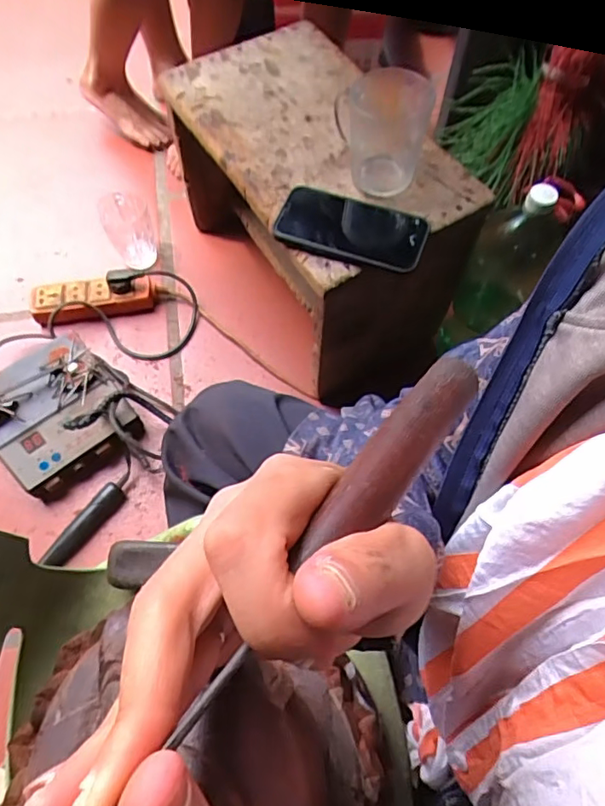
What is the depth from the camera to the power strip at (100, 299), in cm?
86.9
